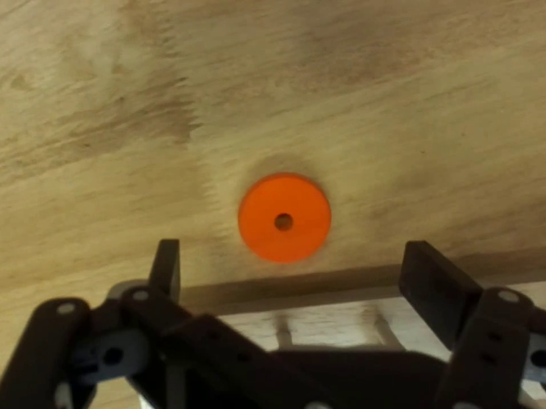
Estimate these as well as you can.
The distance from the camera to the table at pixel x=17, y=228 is 18.5 cm.
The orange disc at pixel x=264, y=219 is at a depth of 17.1 cm.
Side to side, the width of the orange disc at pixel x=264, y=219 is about 3.8 cm.
